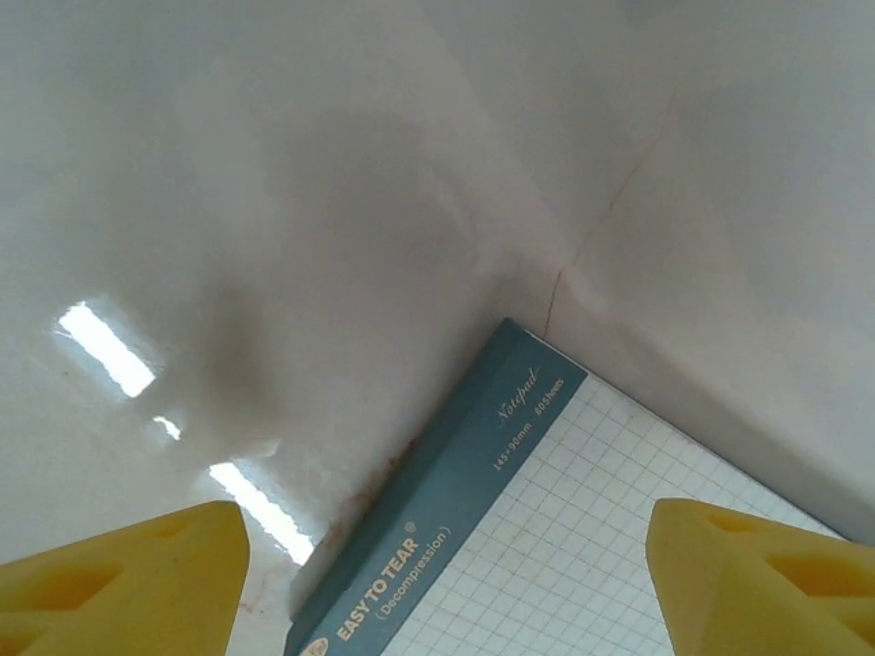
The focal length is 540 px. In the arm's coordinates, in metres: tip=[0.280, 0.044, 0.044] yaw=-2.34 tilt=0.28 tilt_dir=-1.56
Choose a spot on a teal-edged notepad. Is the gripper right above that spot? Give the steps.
Teal-edged notepad: pixel (574, 548)
Spot straight below the gripper: (429, 476)
Error right in the image ≈ 0.034 m
Error up in the image ≈ -0.024 m
Image right, in the arm's axes = (cos(yaw), sin(yaw)) = (cos(-2.34), sin(-2.34)) = (-0.696, -0.718)
Image up, in the arm's axes = (-sin(yaw), cos(yaw)) = (0.718, -0.696)
Move = error right · image right + error up · image up = 0.034 · (-0.696, -0.718) + (-0.024) · (0.718, -0.696) = (-0.041, -0.008) m
Target = tip + move = (0.280, 0.044) + (-0.041, -0.008) = (0.239, 0.036) m
Length of the move = √((-0.041)² + (-0.008)²) = 0.042 m
Lined up (within 0.02 m)? 0.042 ≥ 0.02, so no
